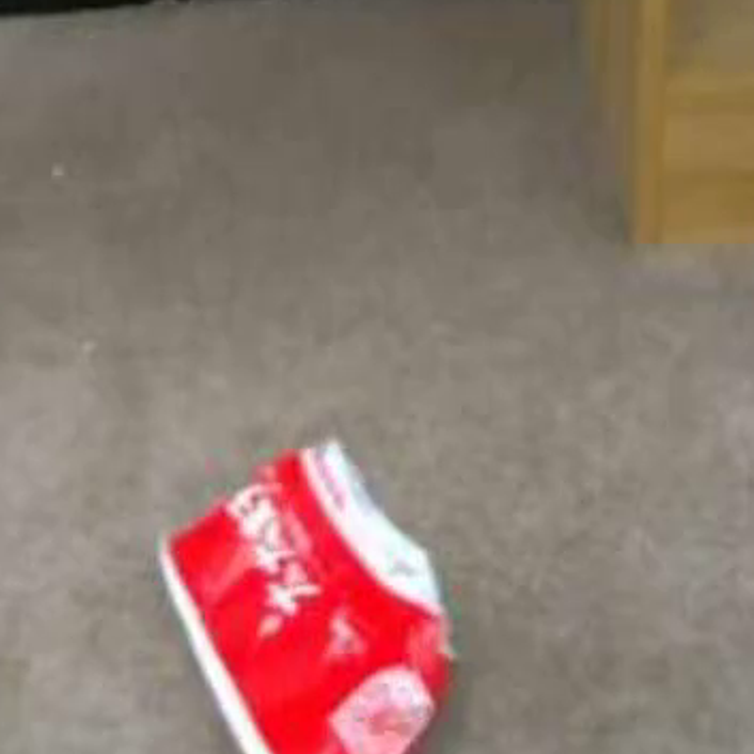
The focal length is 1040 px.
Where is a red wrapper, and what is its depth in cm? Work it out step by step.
Location: (310, 605)
Opposite edges: (218, 703), (436, 589)
Size in the image = √((436 − 218)² + (703 − 589)²) = 246 px
Physical size ≈ 9.7 cm
Distance from the camera = focal length × physical size ÷ size in the image = 1040 × 9.7 ÷ 246 = 41.0 cm
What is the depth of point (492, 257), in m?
0.693
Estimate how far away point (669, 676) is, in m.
0.433
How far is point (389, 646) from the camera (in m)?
0.412
